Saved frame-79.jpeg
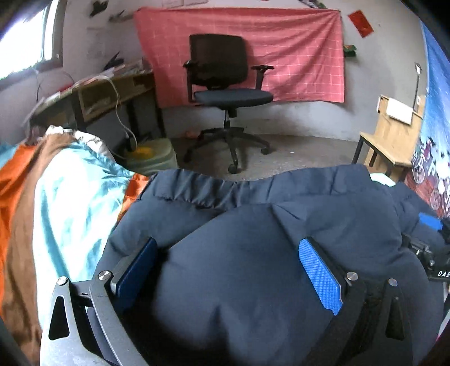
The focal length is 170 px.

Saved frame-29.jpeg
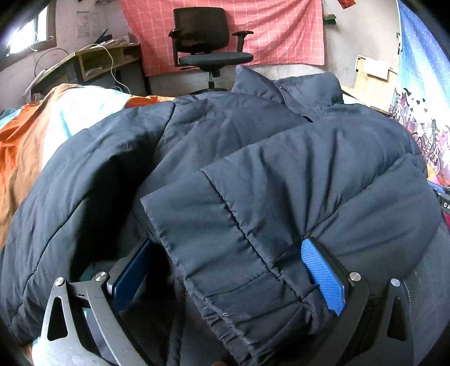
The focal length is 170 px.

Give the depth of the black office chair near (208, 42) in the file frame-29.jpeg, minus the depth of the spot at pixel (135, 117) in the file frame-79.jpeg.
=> -0.40m
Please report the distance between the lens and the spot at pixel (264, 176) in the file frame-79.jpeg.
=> ~1.16m
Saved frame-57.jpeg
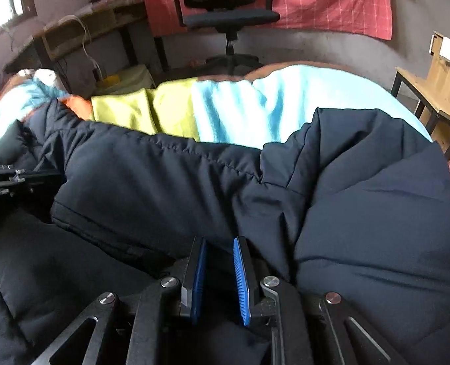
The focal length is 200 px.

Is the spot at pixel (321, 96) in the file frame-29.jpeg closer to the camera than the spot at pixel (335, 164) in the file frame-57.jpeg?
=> No
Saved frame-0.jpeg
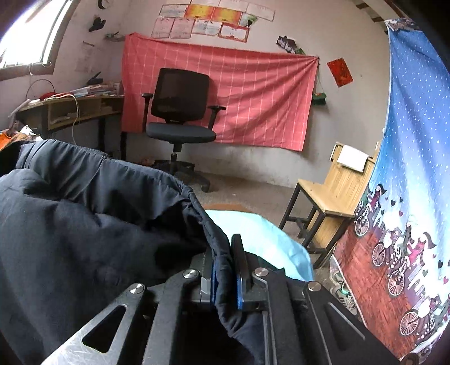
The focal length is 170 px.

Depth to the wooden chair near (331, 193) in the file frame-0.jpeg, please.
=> ~0.88m
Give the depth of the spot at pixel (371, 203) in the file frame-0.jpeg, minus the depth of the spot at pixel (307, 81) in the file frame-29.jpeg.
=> 0.33m
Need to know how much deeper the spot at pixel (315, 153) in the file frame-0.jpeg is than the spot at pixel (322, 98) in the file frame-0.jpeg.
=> ~0.39m
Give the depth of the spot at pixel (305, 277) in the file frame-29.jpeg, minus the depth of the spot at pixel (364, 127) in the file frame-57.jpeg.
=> -0.03m
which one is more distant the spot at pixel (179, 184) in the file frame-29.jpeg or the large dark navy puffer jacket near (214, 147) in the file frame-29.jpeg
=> The large dark navy puffer jacket near (214, 147) in the file frame-29.jpeg
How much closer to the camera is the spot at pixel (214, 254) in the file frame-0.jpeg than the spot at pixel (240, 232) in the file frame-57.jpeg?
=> 0.03m
